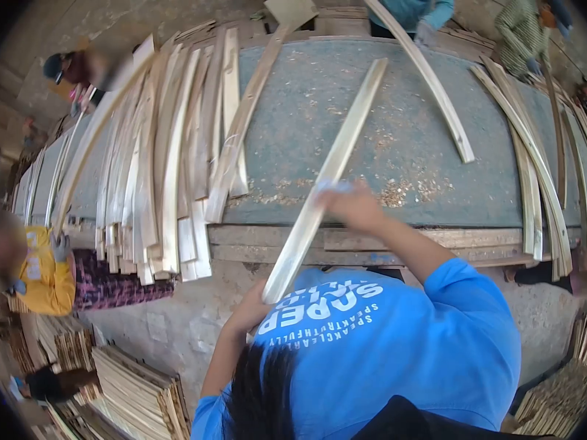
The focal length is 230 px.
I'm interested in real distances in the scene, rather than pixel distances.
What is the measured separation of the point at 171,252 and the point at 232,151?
35.6 centimetres

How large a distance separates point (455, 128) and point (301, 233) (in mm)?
602

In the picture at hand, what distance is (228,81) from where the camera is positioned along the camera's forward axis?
74.7cm

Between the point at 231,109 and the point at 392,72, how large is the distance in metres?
0.625

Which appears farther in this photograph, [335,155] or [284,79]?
[284,79]

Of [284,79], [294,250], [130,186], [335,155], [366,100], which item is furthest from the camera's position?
[284,79]

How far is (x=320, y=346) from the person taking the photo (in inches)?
8.84

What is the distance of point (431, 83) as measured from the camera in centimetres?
54.0

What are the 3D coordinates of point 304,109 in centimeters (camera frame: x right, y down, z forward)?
(3.4, -36.2, 68.0)

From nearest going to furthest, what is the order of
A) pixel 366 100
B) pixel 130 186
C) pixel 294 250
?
pixel 294 250 < pixel 366 100 < pixel 130 186

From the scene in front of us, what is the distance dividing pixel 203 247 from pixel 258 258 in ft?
0.558

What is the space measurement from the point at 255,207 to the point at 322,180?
234mm

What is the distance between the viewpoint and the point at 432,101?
24.39 inches

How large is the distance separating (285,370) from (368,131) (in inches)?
25.83

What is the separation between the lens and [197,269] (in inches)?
24.75

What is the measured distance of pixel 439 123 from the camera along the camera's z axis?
0.605 metres

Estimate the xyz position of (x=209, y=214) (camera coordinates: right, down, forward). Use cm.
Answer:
(-24.7, -1.6, 63.2)

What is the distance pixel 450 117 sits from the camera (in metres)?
0.541

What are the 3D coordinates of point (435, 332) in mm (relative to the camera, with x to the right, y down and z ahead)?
(149, 119, 182)

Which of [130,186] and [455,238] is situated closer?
[455,238]

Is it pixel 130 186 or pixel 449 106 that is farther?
pixel 130 186

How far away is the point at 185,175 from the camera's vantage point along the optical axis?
652 millimetres

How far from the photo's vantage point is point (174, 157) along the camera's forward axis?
64.9cm
